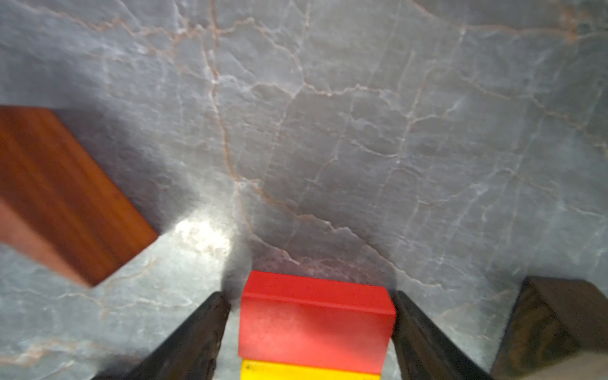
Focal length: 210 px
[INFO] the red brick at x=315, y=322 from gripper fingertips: 1.5 centimeters
